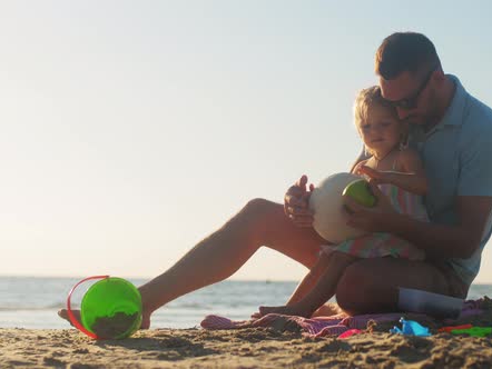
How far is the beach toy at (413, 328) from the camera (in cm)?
420.7
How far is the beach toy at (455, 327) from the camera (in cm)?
446.9
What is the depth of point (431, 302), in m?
4.809
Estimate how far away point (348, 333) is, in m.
4.379
